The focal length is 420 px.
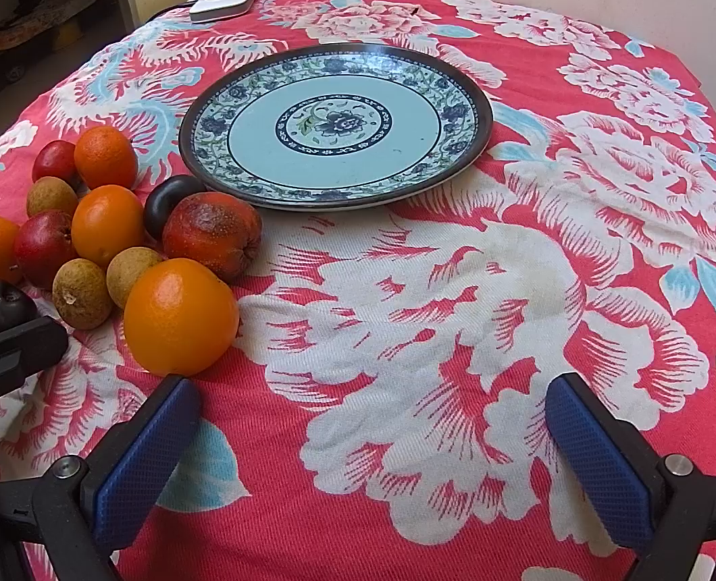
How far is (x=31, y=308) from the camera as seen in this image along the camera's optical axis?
121 millimetres

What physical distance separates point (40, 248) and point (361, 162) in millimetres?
137

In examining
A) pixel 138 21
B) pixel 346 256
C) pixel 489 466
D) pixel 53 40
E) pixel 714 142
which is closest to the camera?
pixel 489 466

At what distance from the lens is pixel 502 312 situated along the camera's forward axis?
0.129 metres

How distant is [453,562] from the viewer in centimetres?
8.8

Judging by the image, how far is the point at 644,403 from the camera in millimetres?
107

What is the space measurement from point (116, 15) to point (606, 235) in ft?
10.562

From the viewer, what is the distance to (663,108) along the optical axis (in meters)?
0.220

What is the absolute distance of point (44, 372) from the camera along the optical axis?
0.388 ft

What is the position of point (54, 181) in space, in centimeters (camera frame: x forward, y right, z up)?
(15.0, -14.1, 4.7)

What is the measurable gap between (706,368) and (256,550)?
15.8 centimetres

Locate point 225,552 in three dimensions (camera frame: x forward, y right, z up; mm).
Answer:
(90, -35, -70)

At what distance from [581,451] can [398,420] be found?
5.1 cm

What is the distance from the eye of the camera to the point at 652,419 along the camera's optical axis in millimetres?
104

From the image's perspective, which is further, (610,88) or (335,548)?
(610,88)

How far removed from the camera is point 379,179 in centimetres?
16.3

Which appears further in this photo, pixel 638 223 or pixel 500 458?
pixel 638 223
